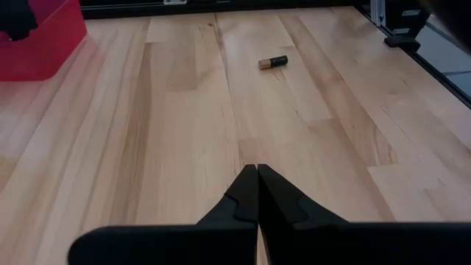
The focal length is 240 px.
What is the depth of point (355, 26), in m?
0.499
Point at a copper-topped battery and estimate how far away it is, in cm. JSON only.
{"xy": [275, 62], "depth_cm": 39.2}
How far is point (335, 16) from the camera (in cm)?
52.9
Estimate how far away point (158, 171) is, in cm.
26.5
